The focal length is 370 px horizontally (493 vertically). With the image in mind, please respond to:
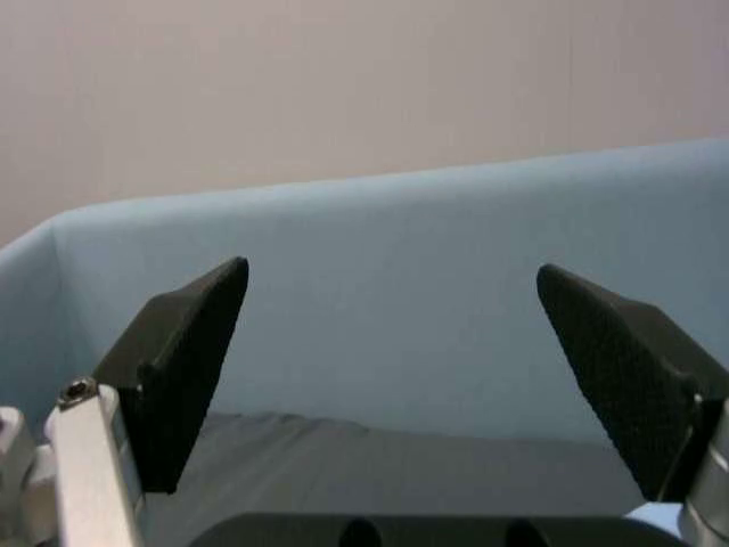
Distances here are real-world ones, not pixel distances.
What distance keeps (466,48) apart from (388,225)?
0.29 m

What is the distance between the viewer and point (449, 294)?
0.65 m

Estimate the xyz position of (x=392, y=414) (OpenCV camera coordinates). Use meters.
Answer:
(0.059, 0.200, 0.710)

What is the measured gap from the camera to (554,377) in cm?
62.7

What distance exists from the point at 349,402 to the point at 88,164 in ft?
2.72

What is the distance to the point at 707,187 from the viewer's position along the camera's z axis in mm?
534

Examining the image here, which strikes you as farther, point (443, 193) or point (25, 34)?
point (25, 34)

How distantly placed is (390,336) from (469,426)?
0.19m

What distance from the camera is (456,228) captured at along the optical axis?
0.63 metres

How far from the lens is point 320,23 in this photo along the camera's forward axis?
73.6 centimetres

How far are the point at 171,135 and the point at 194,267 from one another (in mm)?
268

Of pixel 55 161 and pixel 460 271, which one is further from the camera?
pixel 55 161

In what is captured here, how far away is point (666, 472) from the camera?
0.08m

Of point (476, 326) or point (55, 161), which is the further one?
point (55, 161)

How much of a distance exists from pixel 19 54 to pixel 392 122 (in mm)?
964

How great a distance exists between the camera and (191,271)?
0.79 meters

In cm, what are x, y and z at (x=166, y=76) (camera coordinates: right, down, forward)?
(-44.6, -34.0, 83.9)

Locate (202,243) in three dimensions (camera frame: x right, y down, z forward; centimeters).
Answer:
(-33.3, -5.0, 77.0)

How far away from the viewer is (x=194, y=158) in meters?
0.87

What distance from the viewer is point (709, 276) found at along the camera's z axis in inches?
21.61

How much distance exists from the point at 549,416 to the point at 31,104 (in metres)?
1.33
